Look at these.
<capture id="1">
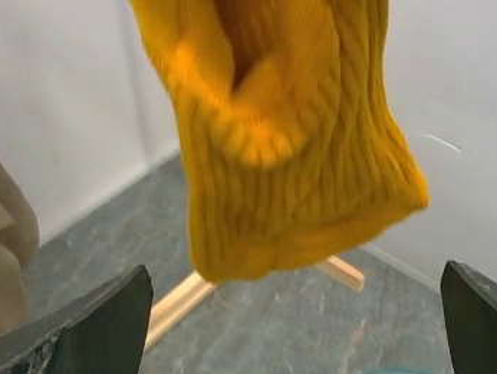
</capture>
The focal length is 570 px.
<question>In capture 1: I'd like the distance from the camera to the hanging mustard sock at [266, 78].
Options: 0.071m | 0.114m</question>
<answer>0.114m</answer>
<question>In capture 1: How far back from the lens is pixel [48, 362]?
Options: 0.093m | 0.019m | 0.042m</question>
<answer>0.093m</answer>
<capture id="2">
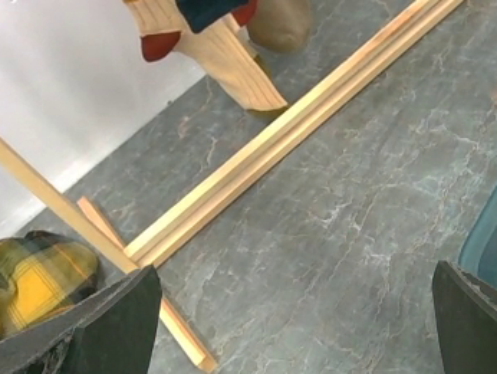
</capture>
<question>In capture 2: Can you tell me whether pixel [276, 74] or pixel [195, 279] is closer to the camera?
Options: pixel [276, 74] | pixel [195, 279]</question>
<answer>pixel [195, 279]</answer>
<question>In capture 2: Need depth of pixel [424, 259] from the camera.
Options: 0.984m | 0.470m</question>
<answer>0.470m</answer>
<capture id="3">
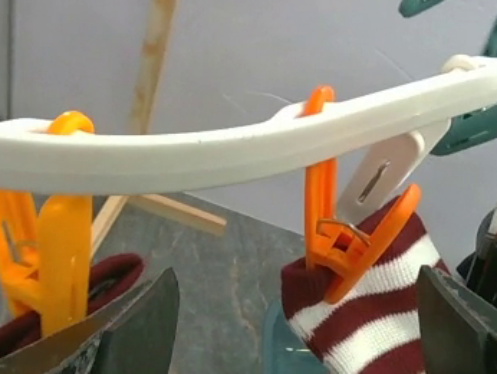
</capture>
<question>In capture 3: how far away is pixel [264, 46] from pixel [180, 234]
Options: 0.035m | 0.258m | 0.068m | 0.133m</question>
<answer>0.258m</answer>
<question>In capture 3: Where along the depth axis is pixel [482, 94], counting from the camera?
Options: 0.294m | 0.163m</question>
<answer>0.163m</answer>
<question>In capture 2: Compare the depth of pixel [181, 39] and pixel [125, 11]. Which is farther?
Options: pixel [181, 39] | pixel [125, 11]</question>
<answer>pixel [125, 11]</answer>
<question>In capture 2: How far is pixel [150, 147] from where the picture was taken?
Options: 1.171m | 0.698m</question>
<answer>0.698m</answer>
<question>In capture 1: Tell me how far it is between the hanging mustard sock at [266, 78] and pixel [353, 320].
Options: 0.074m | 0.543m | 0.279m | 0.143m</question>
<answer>0.543m</answer>
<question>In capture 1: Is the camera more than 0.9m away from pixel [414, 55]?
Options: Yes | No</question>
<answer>No</answer>
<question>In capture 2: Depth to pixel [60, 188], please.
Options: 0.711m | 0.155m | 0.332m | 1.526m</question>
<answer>0.711m</answer>
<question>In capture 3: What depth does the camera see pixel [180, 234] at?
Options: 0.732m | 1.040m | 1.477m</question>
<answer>0.732m</answer>
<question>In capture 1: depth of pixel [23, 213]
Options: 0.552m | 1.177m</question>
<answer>0.552m</answer>
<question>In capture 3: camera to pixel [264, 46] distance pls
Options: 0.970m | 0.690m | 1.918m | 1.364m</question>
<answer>0.690m</answer>
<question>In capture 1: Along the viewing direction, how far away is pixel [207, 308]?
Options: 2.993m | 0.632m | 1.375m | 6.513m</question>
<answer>0.632m</answer>
